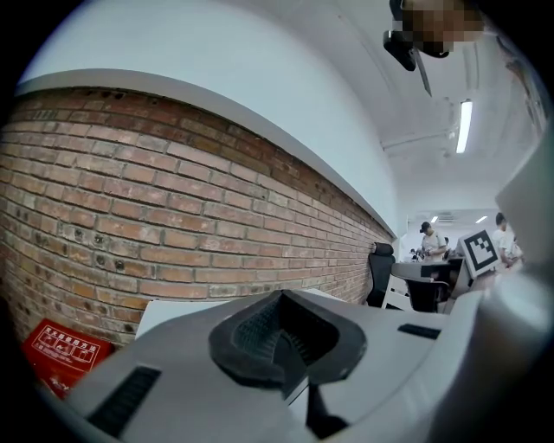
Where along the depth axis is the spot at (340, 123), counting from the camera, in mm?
737 mm, roughly.
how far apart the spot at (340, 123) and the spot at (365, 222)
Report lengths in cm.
About 102.1 cm.
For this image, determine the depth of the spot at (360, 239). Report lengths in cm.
Close to 117.7 cm.
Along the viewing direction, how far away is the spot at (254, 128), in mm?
442 mm or so.
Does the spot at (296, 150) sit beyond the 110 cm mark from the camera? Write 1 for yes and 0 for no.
0
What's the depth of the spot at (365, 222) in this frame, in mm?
The camera is 1269 mm from the spot at (365, 222).
